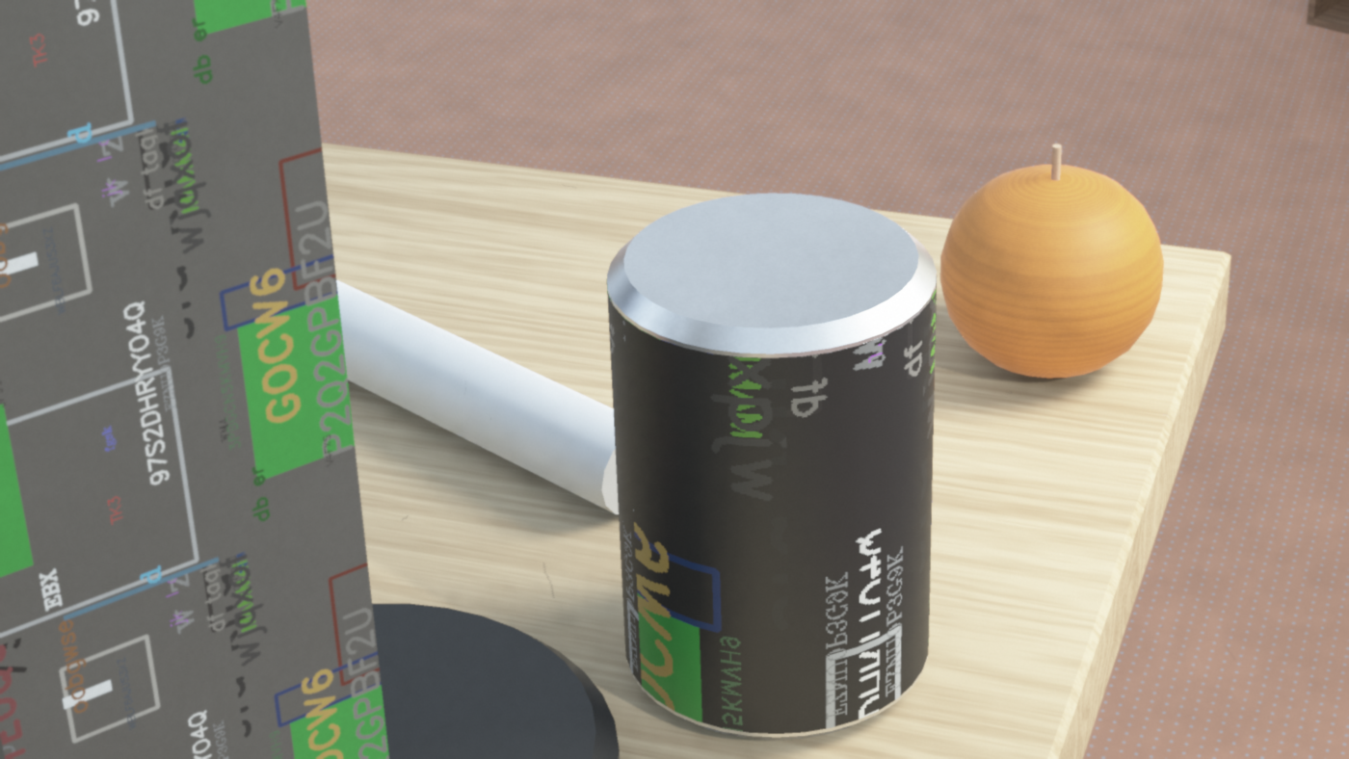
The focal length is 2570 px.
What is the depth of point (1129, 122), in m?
2.351
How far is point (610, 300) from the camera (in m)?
0.571
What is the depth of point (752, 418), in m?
0.553
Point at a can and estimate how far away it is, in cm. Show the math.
Pixel: (774, 461)
Edges: (771, 194), (771, 739)
Span in the image = 739 − 194 = 545 px
Actual span ≈ 12.7 cm
Distance from the camera = focal length × actual span / span in the image = 2570 × 12.7 / 545 = 59.9 cm
